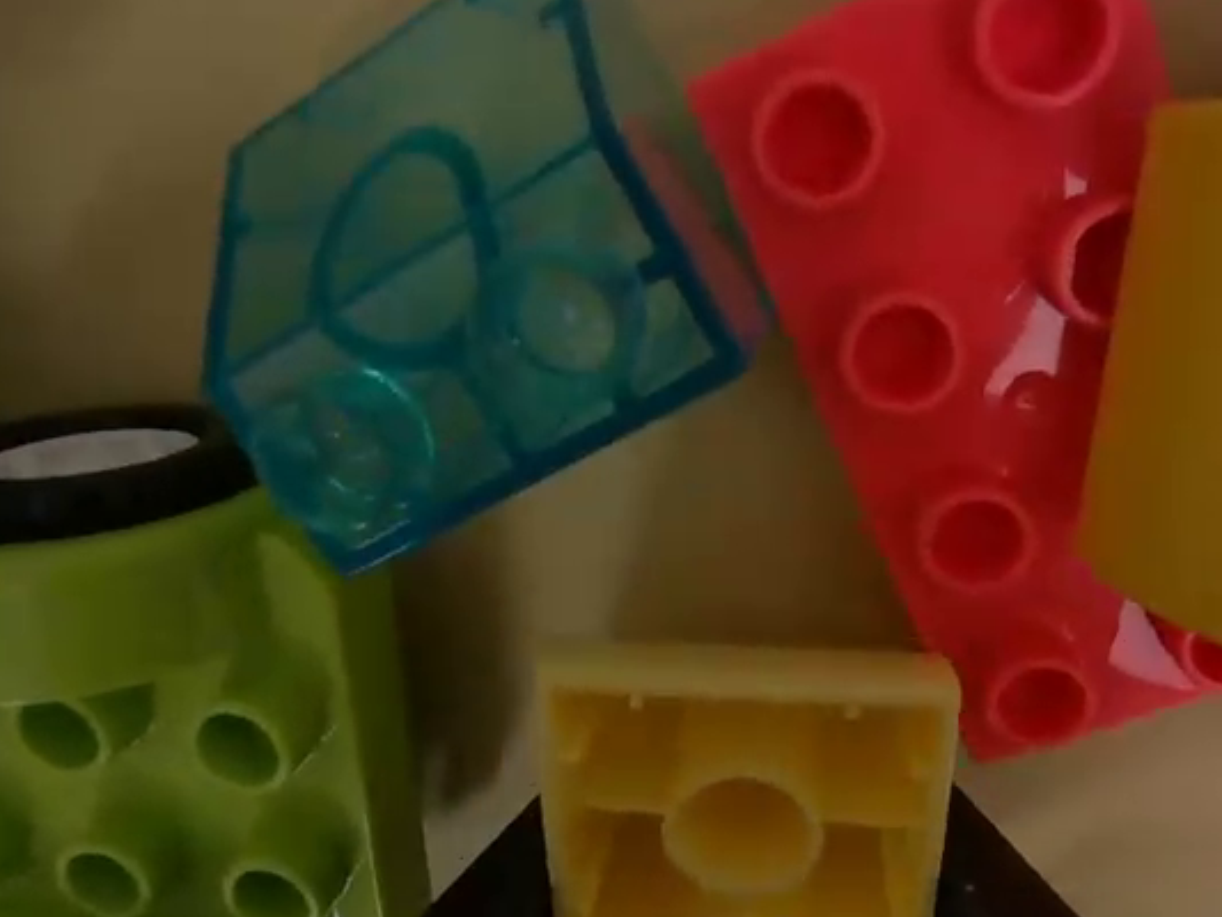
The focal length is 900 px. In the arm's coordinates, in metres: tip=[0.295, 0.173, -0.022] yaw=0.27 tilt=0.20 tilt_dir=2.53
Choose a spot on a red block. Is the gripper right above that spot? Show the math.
Red block: at (931, 150)
Going straight down, the gripper lands at: (744, 826)
Error right in the picture ~ 0.015 m
Error up in the picture ~ 0.065 m
Picture right, in the arm's axes = (cos(yaw), sin(yaw)) = (cos(0.27), sin(0.27)) = (0.964, 0.267)
Picture up, in the arm's axes = (-sin(yaw), cos(yaw)) = (-0.267, 0.964)
Move = error right * picture right + error up * picture up = 0.015 * (0.964, 0.267) + 0.065 * (-0.267, 0.964) = (-0.003, 0.067) m
New position = tip + move = (0.295, 0.173) + (-0.003, 0.067) = (0.292, 0.240) m
Distance to move = sqrt((-0.003)**2 + 0.067**2) = 0.067 m
Lined up (within 0.02 m)? 0.067 >= 0.02, so no
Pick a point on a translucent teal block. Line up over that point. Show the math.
Translucent teal block: at (478, 276)
Going straight down, the gripper lands at: (744, 826)
Error right in the picture ~ -0.013 m
Error up in the picture ~ 0.058 m
Picture right, in the arm's axes = (cos(yaw), sin(yaw)) = (cos(0.27), sin(0.27)) = (0.964, 0.267)
Picture up, in the arm's axes = (-sin(yaw), cos(yaw)) = (-0.267, 0.964)
Move = error right * picture right + error up * picture up = -0.013 * (0.964, 0.267) + 0.058 * (-0.267, 0.964) = (-0.028, 0.052) m
New position = tip + move = (0.295, 0.173) + (-0.028, 0.052) = (0.267, 0.225) m
Distance to move = sqrt((-0.028)**2 + 0.052**2) = 0.059 m
Lined up before the move (within 0.02 m)? 0.059 >= 0.02, so no
